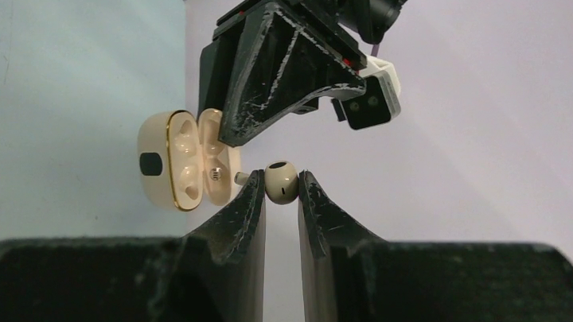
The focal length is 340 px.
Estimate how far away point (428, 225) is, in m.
0.60
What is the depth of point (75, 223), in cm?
41.0
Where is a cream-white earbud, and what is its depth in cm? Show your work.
Position in the image: (282, 181)
Endpoints: (281, 161), (281, 203)
Size in pixels = 203 − 161 = 42 px
True size ≈ 1.7 cm
Distance = focal length × true size ÷ size in pixels = 340 × 1.7 ÷ 42 = 13.8 cm
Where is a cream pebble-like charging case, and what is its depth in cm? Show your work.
Position in the image: (190, 165)
Endpoints: (139, 166), (239, 153)
Size in pixels = √((239 − 139)² + (166 − 153)²) = 101 px
True size ≈ 5.2 cm
Distance = focal length × true size ÷ size in pixels = 340 × 5.2 ÷ 101 = 17.5 cm
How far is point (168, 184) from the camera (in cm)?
17.0
